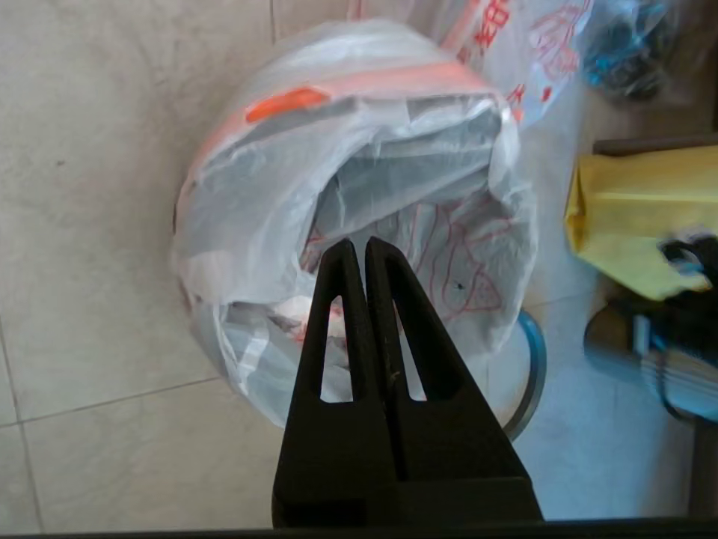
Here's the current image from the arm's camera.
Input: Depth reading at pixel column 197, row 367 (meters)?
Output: approximately 0.539 meters
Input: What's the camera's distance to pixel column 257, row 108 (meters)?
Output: approximately 0.247 meters
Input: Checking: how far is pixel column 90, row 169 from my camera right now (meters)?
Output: approximately 0.466 meters
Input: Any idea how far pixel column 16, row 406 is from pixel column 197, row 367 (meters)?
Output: approximately 0.182 meters
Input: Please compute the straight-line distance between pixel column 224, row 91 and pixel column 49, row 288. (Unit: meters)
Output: approximately 0.274 meters
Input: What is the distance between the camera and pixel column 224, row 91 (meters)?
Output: approximately 0.522 meters
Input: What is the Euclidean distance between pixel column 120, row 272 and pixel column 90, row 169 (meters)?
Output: approximately 0.108 meters
